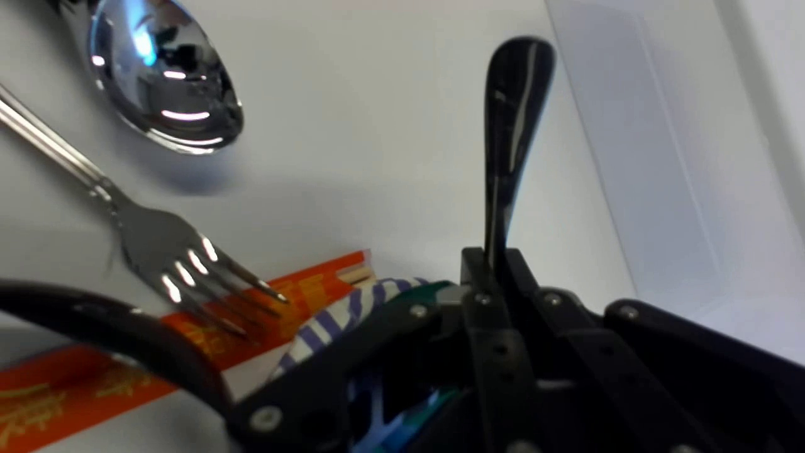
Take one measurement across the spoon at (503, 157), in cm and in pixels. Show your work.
Physical size ≈ 6.8 cm
Edges: (485, 249), (527, 36)
Apparent size = √((527 - 485)² + (249 - 36)²) = 217 px
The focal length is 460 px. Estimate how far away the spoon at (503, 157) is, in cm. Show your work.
Distance = focal length × physical size / apparent size = 460 × 6.8 / 217 = 14.4 cm
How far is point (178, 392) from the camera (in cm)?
17.4
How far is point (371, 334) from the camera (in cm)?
11.0
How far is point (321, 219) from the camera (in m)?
0.220
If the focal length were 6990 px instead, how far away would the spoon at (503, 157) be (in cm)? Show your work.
Distance = focal length × physical size / apparent size = 6990 × 6.8 / 217 = 219.0 cm
